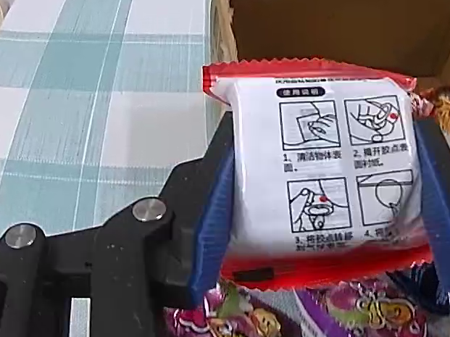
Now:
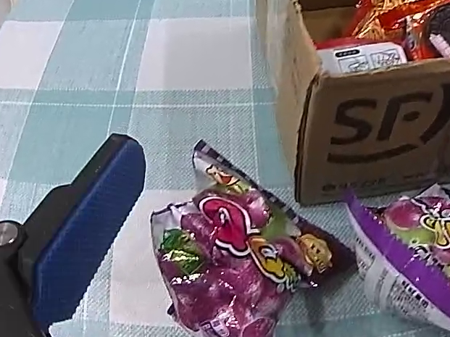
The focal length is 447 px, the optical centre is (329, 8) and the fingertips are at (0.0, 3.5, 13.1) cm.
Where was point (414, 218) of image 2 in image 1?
[351, 301]
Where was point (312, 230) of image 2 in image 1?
[263, 305]
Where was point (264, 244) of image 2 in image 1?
[220, 324]
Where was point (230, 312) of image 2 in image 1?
out of view
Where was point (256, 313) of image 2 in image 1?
out of view
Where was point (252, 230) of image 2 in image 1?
[210, 313]
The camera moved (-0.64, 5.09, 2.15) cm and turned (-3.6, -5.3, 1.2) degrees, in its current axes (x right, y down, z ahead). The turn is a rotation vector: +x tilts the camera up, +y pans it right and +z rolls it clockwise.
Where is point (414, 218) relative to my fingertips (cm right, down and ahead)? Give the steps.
In image 1: (351, 301)
Lens distortion: too large to triangulate
Depth by eye: about 21.3 cm
Right of the camera: about 4.5 cm
Down from the camera: about 11.0 cm
Offset = (right, down, depth) - fingertips = (4.5, 11.0, 21.3) - (0.0, 3.5, 13.1) = (4.5, 7.5, 8.2) cm
Between the fingers? no
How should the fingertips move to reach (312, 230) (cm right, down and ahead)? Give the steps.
In image 1: (263, 305)
Lens distortion: too large to triangulate
Depth by eye: about 22.8 cm
Right of the camera: about -0.9 cm
Down from the camera: about 12.4 cm
Offset = (right, down, depth) - fingertips = (-0.9, 12.4, 22.8) - (0.0, 3.5, 13.1) = (-0.9, 8.9, 9.7) cm
Between the fingers? no
